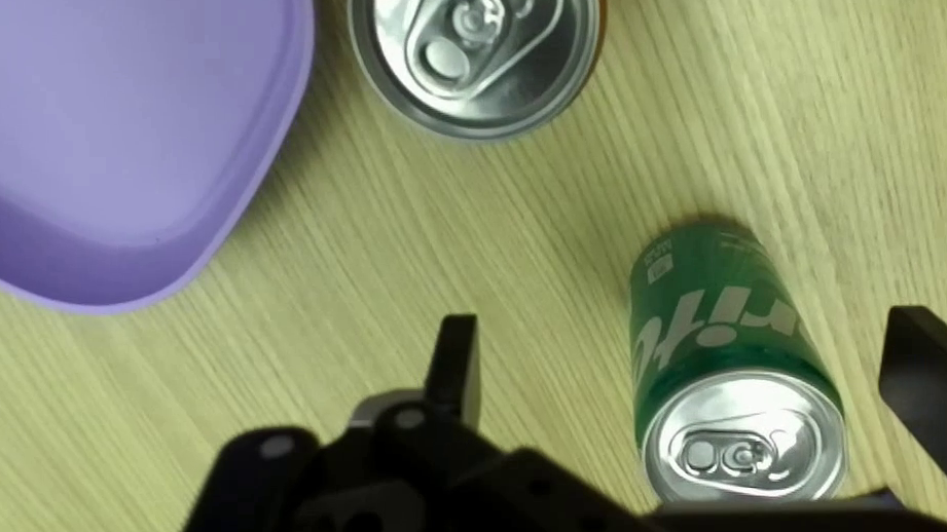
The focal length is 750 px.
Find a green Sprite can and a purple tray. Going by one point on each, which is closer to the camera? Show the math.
Green Sprite can: at (736, 399), depth ≈ 19.4 cm
Purple tray: at (97, 15), depth ≈ 26.5 cm
Compare the depths: 19.4 < 26.5
Answer: green Sprite can
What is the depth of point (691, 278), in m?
0.24
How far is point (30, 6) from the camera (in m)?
0.27
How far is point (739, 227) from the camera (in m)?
0.28
